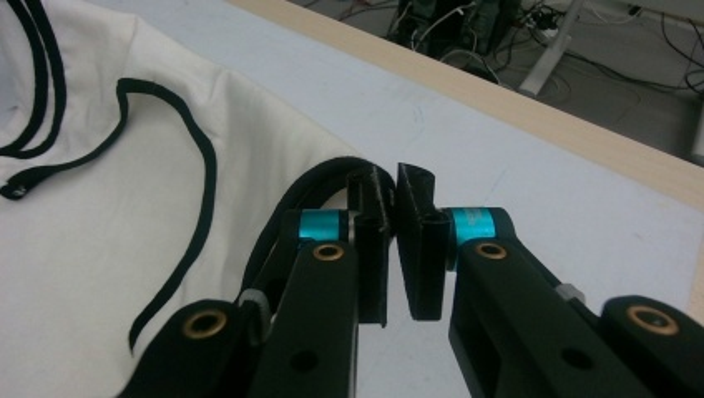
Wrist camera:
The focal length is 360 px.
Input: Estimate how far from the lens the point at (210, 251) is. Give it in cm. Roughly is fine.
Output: 23 cm
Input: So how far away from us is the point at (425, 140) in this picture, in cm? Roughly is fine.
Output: 29 cm
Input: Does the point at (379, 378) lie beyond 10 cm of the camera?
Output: yes
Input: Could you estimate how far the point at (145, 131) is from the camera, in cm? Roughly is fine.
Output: 28 cm
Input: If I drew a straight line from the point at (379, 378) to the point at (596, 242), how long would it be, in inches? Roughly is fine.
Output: 6 in
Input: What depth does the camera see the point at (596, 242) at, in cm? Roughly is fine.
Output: 23 cm
